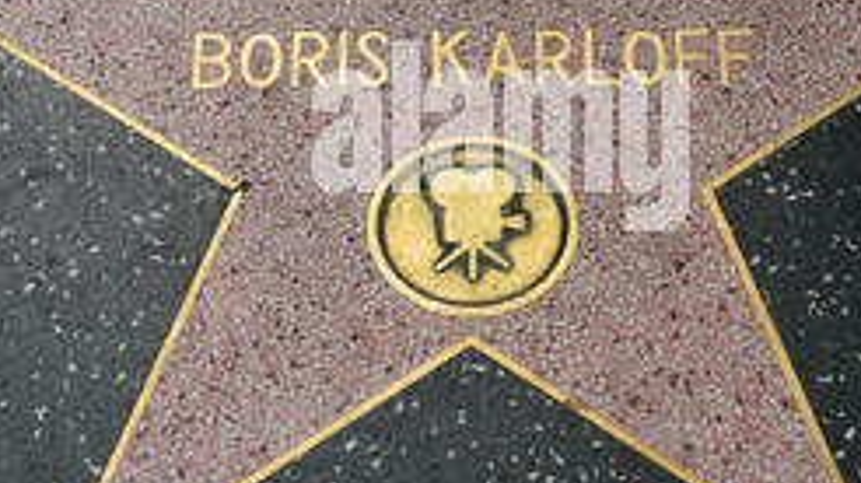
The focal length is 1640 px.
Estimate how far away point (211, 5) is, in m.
1.276
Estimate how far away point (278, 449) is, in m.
1.159
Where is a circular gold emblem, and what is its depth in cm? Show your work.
Position in the image: (474, 225)
Opposite edges: (369, 225), (575, 229)
Apparent size = √((575 − 369)² + (229 − 225)²) = 206 px
Real size ≈ 15.3 cm
Distance from the camera = focal length × real size / apparent size = 1640 × 15.3 / 206 = 121.8 cm
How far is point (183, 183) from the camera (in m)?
1.228
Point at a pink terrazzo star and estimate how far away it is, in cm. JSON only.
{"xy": [313, 257], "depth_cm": 120.7}
